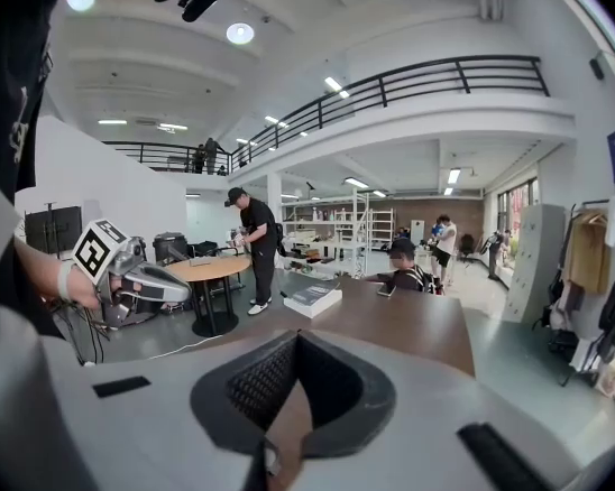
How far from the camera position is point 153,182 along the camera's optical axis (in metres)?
2.503

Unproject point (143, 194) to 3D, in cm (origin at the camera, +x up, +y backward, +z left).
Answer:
(99.4, -231.5, 306.4)

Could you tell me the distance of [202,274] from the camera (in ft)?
4.525

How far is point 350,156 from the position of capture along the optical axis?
137.77 inches

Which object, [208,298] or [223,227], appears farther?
[223,227]

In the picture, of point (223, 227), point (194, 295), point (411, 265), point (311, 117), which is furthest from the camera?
point (223, 227)

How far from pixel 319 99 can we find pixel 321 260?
339.2 cm

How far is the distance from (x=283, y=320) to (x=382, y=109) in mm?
2889

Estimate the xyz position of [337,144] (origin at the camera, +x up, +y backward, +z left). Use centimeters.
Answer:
(171.7, -262.5, -51.6)

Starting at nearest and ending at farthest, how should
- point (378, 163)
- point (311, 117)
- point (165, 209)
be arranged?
point (165, 209), point (311, 117), point (378, 163)

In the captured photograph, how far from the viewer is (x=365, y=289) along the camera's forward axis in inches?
39.61

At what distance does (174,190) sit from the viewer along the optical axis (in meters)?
2.975

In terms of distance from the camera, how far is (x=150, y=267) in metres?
0.224

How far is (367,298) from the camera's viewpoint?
885 mm

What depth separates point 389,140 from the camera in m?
2.139

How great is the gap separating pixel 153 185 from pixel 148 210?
52.1 cm

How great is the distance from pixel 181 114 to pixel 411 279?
346.58 inches

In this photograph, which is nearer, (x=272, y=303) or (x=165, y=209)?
(x=272, y=303)

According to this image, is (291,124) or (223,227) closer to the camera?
(291,124)

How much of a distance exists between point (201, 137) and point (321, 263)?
857.8cm

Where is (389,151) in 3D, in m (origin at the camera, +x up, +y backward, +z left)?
(1.946, -3.116, -1.725)

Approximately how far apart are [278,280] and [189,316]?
73.92 inches

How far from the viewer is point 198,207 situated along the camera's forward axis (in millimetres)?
5647
